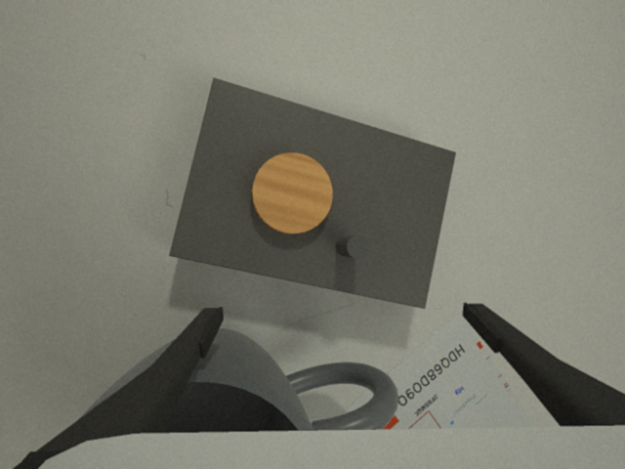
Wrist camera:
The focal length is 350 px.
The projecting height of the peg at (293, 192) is 7 millimetres.
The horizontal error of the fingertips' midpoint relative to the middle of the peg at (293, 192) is 48 millimetres.
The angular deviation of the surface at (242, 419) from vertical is 90°.
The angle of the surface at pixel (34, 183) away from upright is 90°.
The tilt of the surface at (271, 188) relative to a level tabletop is 0°.
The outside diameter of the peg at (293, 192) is 37 millimetres.
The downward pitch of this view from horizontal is 78°.
